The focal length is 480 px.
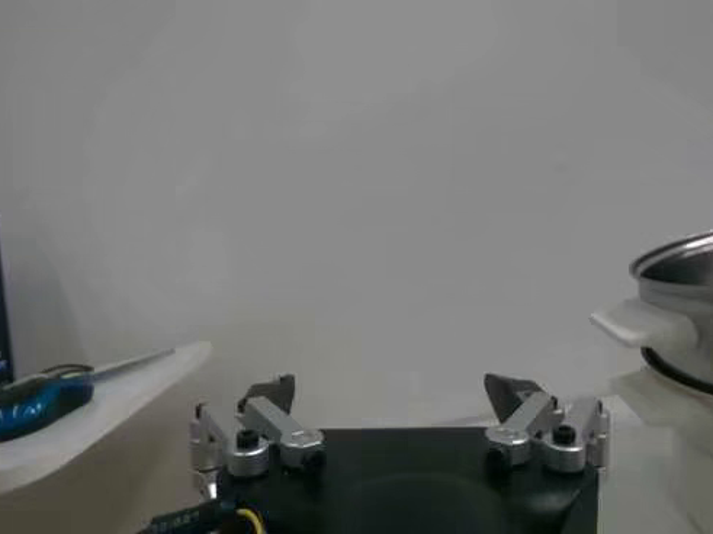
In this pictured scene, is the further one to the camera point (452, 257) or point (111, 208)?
point (111, 208)

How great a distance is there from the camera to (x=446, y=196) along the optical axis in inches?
25.67

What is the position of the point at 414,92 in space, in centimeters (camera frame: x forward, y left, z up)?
(64.1, -7.9, 23.5)

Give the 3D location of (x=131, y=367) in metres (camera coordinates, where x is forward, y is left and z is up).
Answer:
(0.564, 0.265, -0.119)

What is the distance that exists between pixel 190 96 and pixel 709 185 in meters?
0.71

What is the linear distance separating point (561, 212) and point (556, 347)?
0.612ft

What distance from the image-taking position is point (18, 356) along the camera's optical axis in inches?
30.03

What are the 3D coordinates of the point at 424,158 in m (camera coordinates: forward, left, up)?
(0.650, -0.093, 0.147)

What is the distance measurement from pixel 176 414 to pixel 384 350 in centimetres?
34.2

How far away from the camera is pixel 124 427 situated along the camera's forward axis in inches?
29.81

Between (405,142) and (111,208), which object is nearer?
(405,142)

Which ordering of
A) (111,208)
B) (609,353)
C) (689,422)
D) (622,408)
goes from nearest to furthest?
(689,422) → (622,408) → (609,353) → (111,208)

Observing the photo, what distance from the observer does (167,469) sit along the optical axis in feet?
2.48

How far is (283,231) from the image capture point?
0.69 meters

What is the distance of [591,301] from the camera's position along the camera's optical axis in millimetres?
644

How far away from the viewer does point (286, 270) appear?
69.2 cm

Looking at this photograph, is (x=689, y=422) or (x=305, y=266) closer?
(x=689, y=422)

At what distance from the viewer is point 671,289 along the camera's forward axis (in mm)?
317

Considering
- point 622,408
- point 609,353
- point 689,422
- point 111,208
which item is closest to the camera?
point 689,422

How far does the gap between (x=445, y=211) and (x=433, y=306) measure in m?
0.14

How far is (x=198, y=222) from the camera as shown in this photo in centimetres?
70.1

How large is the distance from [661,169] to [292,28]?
1.728 feet

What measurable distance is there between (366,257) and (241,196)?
0.654ft
